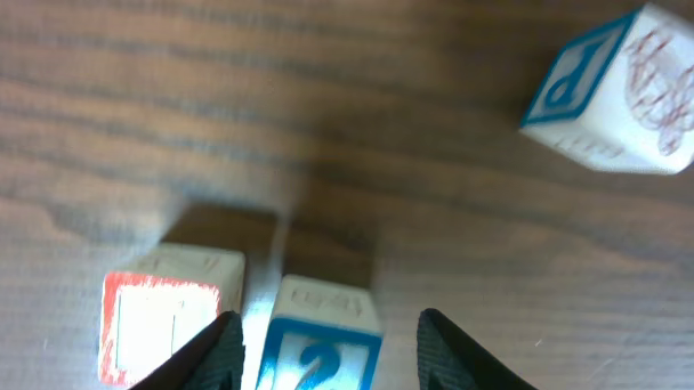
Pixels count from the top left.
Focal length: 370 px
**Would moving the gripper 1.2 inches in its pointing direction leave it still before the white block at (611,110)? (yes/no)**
no

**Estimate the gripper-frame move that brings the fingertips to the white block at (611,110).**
6.9 centimeters to the right, 5.5 centimeters up, 1.9 centimeters forward.

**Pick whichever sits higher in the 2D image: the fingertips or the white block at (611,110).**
The white block at (611,110).

